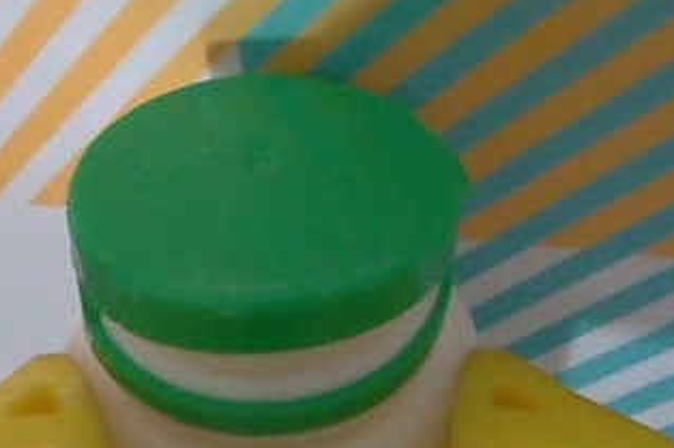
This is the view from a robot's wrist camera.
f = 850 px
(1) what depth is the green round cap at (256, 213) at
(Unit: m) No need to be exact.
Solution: 0.07 m.
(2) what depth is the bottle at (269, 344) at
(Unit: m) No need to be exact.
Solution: 0.06 m.
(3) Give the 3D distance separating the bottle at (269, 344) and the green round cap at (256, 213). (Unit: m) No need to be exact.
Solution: 0.01 m.
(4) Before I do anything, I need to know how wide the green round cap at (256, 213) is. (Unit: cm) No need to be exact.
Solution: 3 cm.
